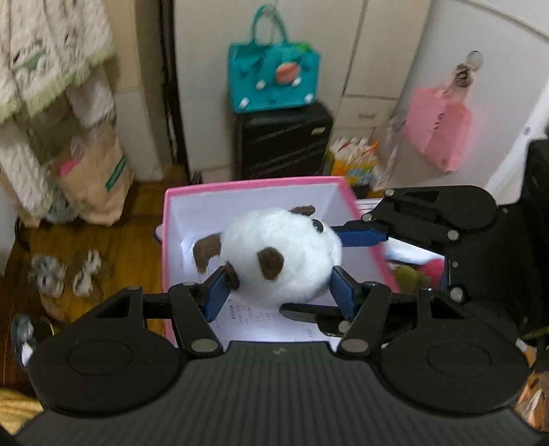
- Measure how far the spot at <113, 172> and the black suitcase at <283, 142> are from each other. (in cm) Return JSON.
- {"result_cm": 67.6}
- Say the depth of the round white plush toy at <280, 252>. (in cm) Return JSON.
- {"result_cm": 13.2}
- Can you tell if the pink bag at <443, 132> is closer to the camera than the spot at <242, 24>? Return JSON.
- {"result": false}
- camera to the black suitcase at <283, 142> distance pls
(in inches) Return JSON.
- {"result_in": 35.0}
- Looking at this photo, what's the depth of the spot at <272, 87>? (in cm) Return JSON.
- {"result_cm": 76.7}
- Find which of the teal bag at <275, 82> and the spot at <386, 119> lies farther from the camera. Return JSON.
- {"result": "spot at <386, 119>"}
